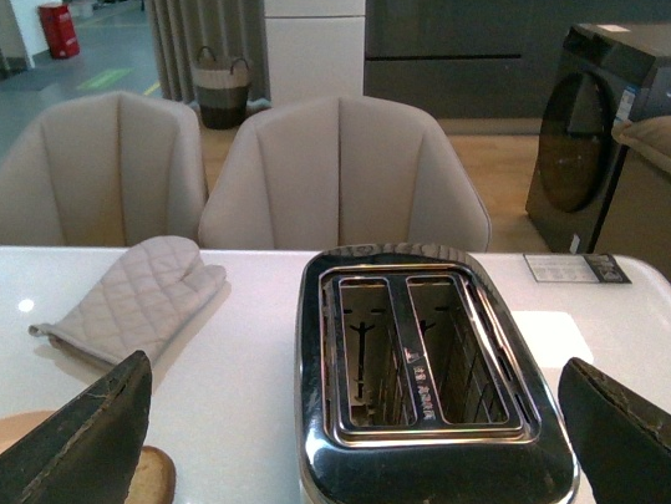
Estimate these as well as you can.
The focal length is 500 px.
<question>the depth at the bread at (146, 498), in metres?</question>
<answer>0.371m.</answer>
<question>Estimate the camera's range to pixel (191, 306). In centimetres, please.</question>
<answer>62.1cm.</answer>
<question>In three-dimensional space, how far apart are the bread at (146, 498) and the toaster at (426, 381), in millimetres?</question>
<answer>240mm.</answer>
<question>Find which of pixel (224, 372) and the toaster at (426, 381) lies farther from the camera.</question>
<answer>Pixel (224, 372).</answer>
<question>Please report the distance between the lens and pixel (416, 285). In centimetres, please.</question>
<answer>40.1cm.</answer>
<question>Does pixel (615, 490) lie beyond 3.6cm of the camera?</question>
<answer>Yes.</answer>
